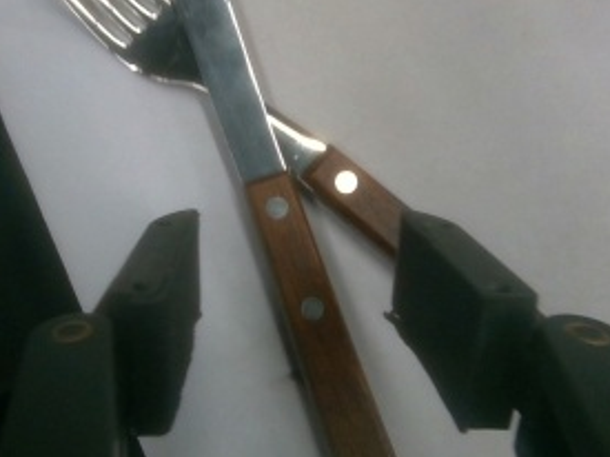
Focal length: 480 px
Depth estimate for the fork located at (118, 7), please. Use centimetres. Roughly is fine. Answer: around 14 cm
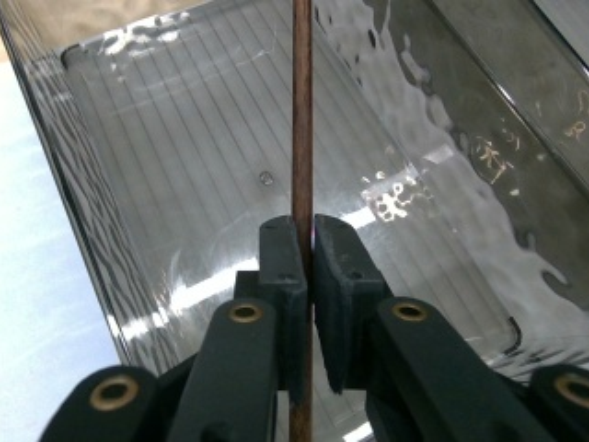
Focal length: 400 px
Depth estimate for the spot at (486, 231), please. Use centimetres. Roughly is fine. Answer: around 18 cm
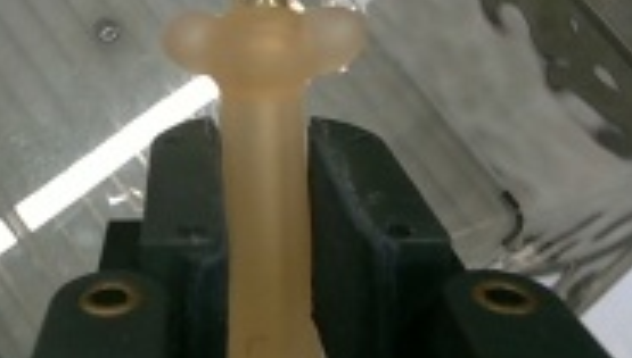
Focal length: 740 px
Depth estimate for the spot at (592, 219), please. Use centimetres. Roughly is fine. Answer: around 21 cm
